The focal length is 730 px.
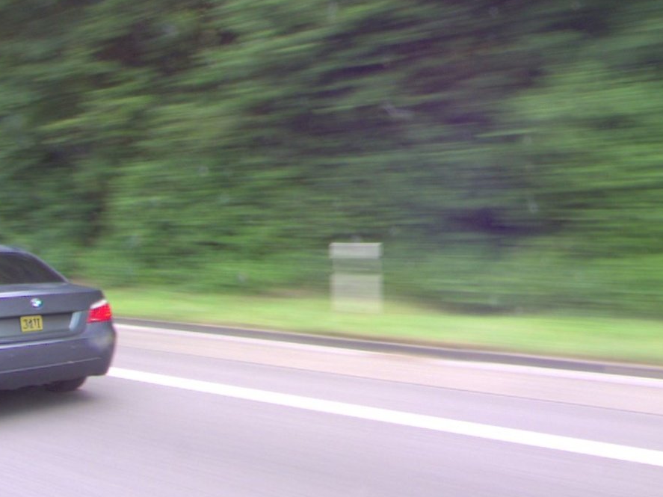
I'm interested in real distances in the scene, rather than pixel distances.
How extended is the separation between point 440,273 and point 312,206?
3.75 metres

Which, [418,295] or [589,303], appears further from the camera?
[418,295]

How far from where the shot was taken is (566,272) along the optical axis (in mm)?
10758

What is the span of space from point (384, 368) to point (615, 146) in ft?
17.7

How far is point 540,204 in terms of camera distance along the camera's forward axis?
1259 cm

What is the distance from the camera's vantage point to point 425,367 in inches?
336

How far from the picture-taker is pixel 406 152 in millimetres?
14445

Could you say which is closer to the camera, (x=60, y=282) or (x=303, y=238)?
(x=60, y=282)

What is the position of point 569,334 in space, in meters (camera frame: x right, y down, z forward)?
(3.02, 1.07, 9.02)

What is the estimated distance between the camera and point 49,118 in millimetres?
20432

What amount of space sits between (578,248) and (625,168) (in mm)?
1468

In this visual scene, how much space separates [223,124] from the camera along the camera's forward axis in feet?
52.8

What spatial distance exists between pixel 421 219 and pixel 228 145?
5.24 metres

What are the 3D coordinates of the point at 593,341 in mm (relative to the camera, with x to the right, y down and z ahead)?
(3169, 1098, 8553)

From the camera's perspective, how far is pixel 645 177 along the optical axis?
34.0 ft

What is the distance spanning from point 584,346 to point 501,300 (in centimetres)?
280

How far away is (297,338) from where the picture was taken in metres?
11.2

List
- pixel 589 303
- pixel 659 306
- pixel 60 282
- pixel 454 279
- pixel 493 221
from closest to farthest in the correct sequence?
1. pixel 60 282
2. pixel 659 306
3. pixel 589 303
4. pixel 454 279
5. pixel 493 221

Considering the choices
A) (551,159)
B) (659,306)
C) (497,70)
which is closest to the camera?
(659,306)

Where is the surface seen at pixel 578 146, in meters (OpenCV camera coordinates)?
(3.87, -1.53, 11.01)

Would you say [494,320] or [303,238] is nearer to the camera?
[494,320]

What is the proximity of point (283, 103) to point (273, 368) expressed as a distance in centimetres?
949

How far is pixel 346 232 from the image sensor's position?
588 inches
